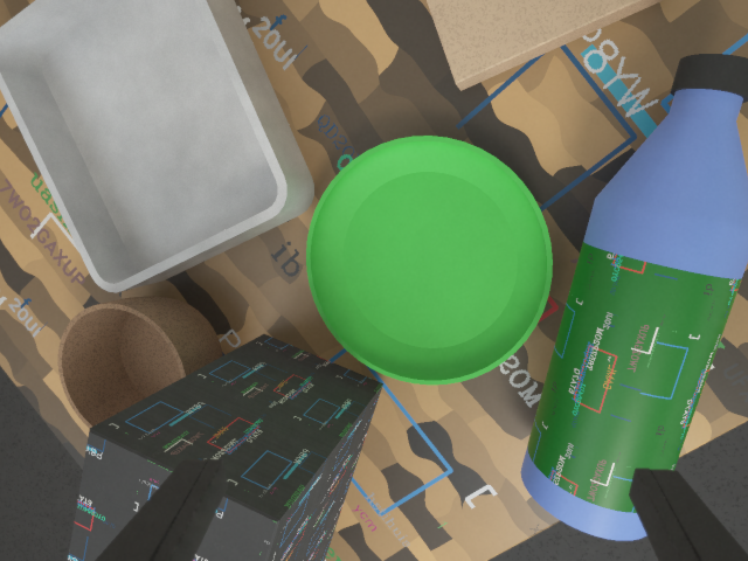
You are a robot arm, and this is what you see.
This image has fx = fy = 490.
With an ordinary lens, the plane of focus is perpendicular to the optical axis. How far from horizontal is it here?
Around 21 degrees.
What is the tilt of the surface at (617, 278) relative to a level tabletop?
Around 35 degrees.
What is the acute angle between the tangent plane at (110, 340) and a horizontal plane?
Around 77 degrees.
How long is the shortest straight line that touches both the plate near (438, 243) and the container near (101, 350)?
Around 79 mm.
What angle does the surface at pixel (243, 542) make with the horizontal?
Around 0 degrees.
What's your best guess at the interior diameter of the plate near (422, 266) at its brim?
Around 133 mm.
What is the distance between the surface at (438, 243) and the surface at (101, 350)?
Around 241 mm.
